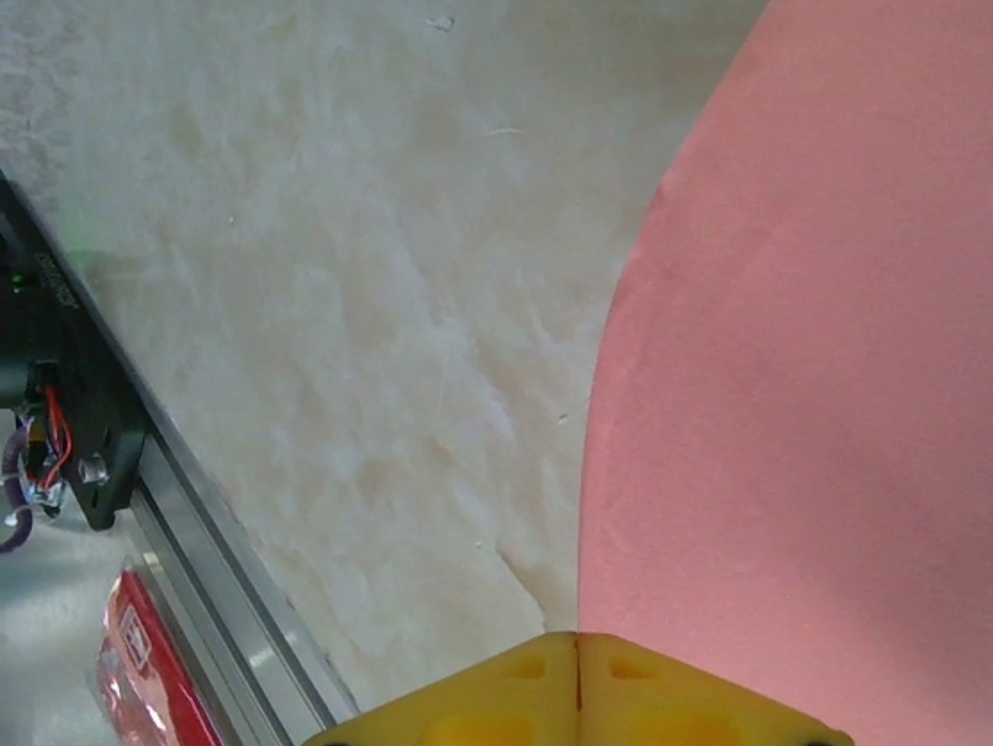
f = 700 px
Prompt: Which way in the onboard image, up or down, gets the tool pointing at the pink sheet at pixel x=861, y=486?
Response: The gripper should go up.

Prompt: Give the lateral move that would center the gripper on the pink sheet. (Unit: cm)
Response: 4.6 centimeters right, more or less.

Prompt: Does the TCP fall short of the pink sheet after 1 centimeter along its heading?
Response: yes

